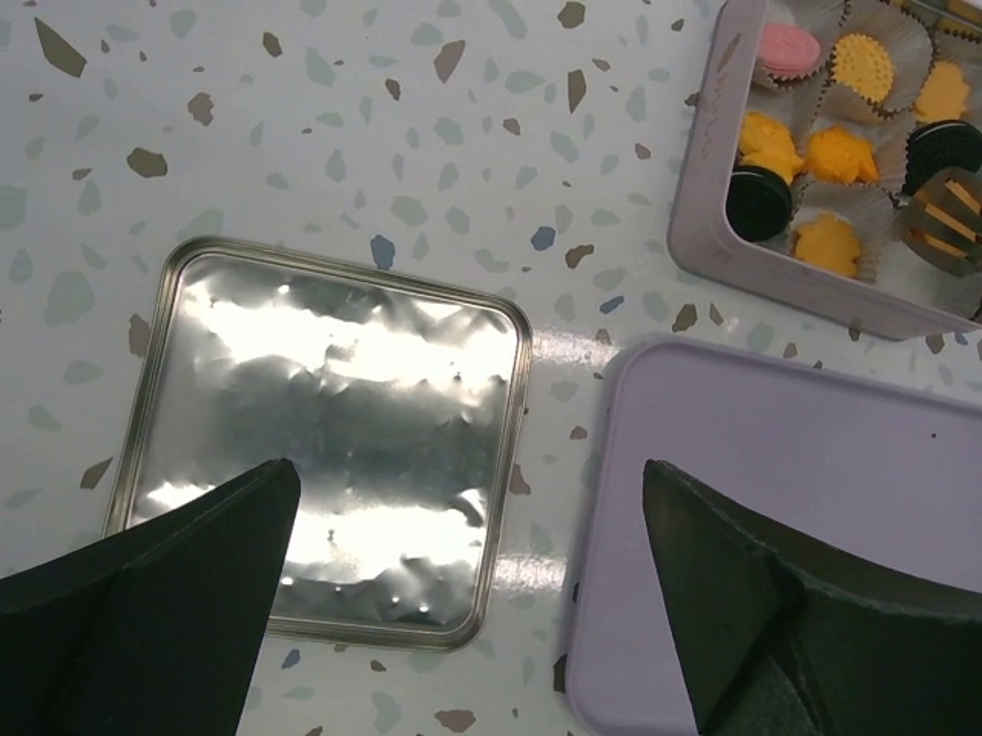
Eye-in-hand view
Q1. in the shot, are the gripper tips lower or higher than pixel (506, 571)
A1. Higher

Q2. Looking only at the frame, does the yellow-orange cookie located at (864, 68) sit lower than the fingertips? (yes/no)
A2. No

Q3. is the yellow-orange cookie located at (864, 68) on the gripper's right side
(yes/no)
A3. Yes

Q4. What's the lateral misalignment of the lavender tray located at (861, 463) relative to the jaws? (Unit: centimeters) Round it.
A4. Right 23 cm

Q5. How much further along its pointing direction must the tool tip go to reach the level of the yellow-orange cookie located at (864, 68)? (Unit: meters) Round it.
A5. 0.30 m

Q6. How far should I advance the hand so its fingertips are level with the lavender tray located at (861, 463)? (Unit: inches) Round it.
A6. 5 in

